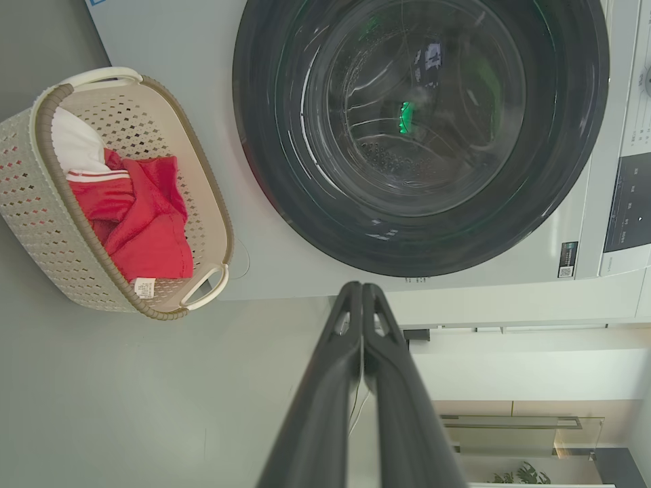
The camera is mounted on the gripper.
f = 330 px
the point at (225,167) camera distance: 52.5 cm
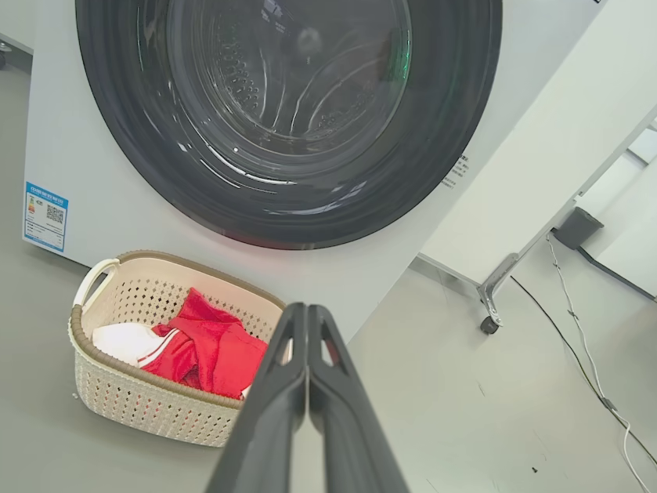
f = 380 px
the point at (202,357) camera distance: 46.6 cm
